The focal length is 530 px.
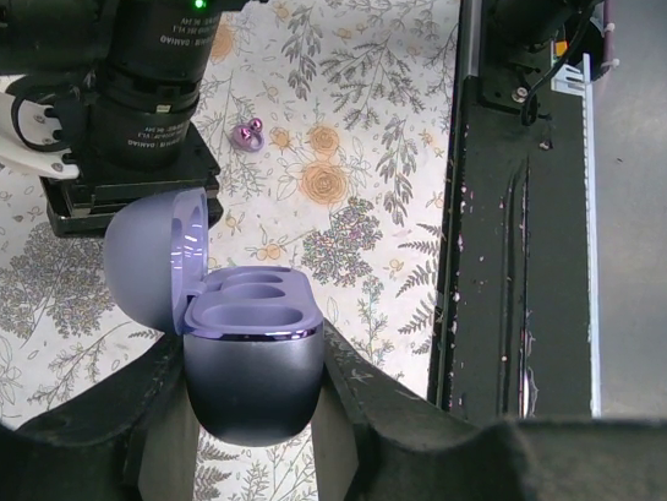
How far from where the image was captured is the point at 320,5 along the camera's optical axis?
51.8 centimetres

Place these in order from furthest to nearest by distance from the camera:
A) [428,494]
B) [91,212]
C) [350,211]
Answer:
[350,211]
[91,212]
[428,494]

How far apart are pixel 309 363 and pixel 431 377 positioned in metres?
0.35

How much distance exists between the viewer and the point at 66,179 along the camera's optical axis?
0.834 ft

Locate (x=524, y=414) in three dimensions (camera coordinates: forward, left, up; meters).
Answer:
(0.433, -0.148, -0.129)

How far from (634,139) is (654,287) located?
0.15 m

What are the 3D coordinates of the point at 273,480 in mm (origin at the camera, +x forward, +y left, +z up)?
(371, 43, -165)

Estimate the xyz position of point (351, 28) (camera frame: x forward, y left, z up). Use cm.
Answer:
(51.9, -1.6, 21.4)

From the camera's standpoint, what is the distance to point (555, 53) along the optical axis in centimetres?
56.5

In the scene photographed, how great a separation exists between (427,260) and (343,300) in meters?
0.08

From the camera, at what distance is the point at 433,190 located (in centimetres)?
48.2

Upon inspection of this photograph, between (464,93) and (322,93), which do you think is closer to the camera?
(322,93)

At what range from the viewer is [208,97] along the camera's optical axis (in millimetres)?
456

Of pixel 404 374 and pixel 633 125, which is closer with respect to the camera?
pixel 404 374

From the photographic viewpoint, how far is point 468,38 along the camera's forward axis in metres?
0.54

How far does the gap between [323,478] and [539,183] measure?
0.46 m

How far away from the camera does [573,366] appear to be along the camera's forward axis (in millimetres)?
458

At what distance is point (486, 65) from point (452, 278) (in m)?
0.22

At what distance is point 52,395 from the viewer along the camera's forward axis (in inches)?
13.71

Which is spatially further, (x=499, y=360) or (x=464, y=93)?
(x=464, y=93)

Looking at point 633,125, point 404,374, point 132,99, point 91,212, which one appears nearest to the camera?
point 132,99

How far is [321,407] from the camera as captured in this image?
0.11m

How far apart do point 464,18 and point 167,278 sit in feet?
1.76
